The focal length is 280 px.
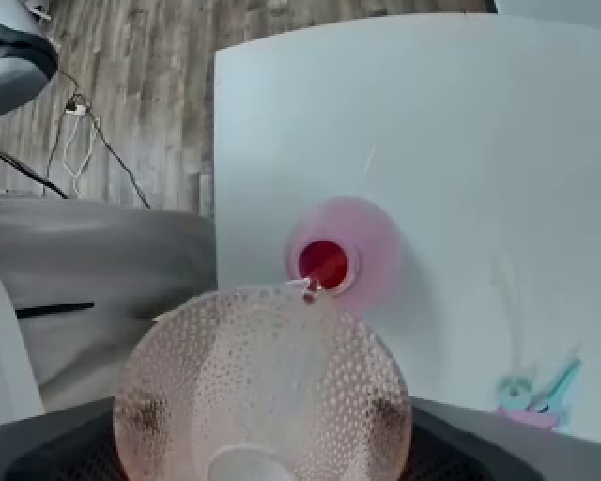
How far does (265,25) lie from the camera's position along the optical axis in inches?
44.10

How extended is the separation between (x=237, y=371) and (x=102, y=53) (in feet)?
7.12

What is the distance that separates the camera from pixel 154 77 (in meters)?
1.27

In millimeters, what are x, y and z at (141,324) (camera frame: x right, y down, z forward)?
(-202, 106, 321)

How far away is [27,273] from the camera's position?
0.643ft

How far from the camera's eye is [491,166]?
23.2 centimetres

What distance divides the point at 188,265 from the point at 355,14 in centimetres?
120.6

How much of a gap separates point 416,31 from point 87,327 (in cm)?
44.4

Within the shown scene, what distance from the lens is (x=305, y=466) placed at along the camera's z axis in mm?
68

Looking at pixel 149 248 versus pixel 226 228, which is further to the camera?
pixel 149 248

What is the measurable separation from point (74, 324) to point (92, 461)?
244 millimetres

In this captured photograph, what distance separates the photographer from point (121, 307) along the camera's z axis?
29.4 centimetres

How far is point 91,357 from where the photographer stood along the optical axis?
0.22 metres

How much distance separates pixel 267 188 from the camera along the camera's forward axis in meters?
0.28

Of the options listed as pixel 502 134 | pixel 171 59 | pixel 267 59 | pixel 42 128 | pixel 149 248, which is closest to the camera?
pixel 502 134

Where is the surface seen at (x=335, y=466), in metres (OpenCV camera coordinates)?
(0.011, 0.064, 0.067)

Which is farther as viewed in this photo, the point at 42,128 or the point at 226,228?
the point at 42,128

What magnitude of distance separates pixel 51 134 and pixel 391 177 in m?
2.29

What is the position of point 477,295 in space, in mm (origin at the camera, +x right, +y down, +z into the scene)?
(161, 47, 236)

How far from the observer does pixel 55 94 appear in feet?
4.92

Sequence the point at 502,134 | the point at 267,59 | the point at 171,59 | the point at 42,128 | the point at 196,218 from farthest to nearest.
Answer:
the point at 42,128, the point at 171,59, the point at 196,218, the point at 267,59, the point at 502,134

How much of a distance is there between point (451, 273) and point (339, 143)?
15.7 centimetres

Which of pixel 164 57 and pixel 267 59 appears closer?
pixel 267 59
